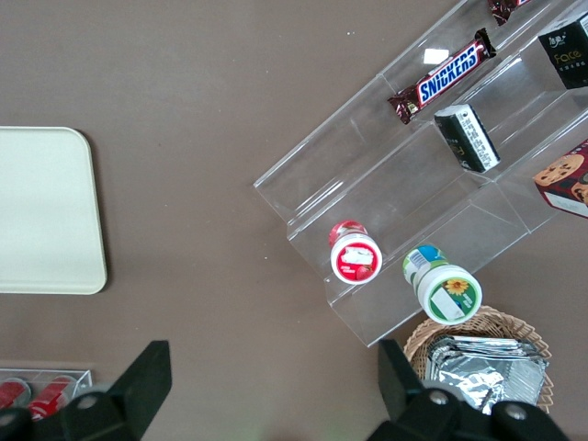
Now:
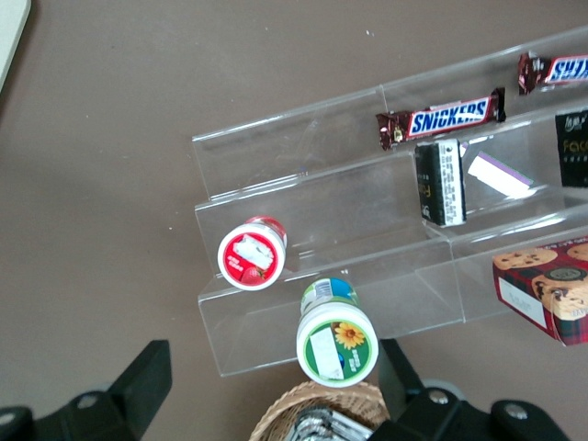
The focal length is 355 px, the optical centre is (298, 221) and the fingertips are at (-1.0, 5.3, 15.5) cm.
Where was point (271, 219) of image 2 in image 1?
[349, 221]
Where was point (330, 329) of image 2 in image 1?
[442, 288]
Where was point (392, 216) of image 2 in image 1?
[438, 176]
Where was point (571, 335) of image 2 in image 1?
out of view
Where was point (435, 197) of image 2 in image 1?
[469, 153]
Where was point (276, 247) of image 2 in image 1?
[371, 246]
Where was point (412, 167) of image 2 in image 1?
[438, 133]
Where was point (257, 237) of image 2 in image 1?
[355, 245]
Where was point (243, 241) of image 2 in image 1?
[347, 252]
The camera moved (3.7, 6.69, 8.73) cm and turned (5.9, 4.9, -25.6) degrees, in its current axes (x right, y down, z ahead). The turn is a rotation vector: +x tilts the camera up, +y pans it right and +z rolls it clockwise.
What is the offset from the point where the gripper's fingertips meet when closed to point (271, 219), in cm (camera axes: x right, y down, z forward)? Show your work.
Same point in image 1: (349, 221)
Lens distortion: small
Without the rotation = (349, 221) rotated by (-5.9, -4.9, 25.6) degrees = (307, 272)
Parallax in y = 272 - 219 = 53 px
Pixels from centre = 272 - 221 = 51 px
Depth = (focal length * move down - pixels from centre * move ahead) / parallax = (355 * 6.69 - 51 * 8.73) / 53 = (2374.95 - 445.23) / 53 = 1929.72 / 53 = 36.4 cm
Right of the camera = (x - centre x) * depth / focal length = (271 - 298) * 36.4 / 355 = -2.8 cm
Down from the camera = (y - centre y) * depth / focal length = (219 - 221) * 36.4 / 355 = -0.2 cm
From the fingertips = (right, down, depth) - fingertips = (-2.8, -0.2, 36.4) - (-1.0, 5.3, 15.5) = (-1.8, -5.5, 20.9) cm
Between the fingers? no
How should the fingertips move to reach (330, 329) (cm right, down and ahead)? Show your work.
Same point in image 1: (442, 288)
Lens distortion: small
Without the rotation = (442, 288) rotated by (-5.9, -4.9, 25.6) degrees = (362, 373)
Parallax in y = 373 - 329 = 44 px
Pixels from centre = 373 - 221 = 152 px
Depth = (focal length * move down - pixels from centre * move ahead) / parallax = (355 * 6.69 - 152 * 8.73) / 44 = (2374.95 - 1326.96) / 44 = 1047.99 / 44 = 23.8 cm
Right of the camera = (x - centre x) * depth / focal length = (330 - 298) * 23.8 / 355 = 2.1 cm
Down from the camera = (y - centre y) * depth / focal length = (329 - 221) * 23.8 / 355 = 7.2 cm
From the fingertips = (right, down, depth) - fingertips = (2.1, 7.2, 23.8) - (-1.0, 5.3, 15.5) = (3.1, 1.9, 8.3) cm
Between the fingers? no
